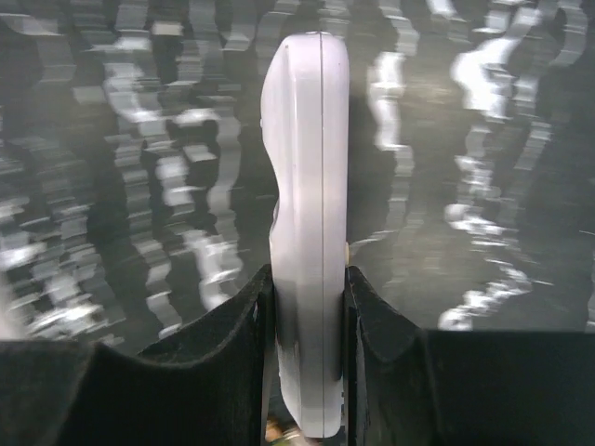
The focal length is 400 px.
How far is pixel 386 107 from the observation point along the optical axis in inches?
8.72

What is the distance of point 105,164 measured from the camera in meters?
0.25

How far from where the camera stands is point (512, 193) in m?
0.23

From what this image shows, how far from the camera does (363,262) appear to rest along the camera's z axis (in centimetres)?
24.5

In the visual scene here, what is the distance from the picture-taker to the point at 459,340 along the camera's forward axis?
3.3 centimetres

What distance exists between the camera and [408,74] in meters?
0.22

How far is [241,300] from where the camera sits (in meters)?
0.11

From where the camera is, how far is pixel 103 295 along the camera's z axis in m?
0.27

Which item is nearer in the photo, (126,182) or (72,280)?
(126,182)

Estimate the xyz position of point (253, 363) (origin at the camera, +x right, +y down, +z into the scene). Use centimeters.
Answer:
(-1.0, 3.1, 9.1)

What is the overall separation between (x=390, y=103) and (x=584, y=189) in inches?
4.86

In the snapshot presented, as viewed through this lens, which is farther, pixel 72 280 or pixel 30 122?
pixel 72 280

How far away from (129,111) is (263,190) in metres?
0.09

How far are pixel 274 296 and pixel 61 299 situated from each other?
0.694 feet

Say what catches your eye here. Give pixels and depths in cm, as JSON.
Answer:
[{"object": "remote control", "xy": [308, 186], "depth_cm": 10.0}]

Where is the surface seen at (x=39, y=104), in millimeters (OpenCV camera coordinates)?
(-147, -68, 243)

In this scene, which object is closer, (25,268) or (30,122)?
(30,122)

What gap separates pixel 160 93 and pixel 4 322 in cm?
18.0
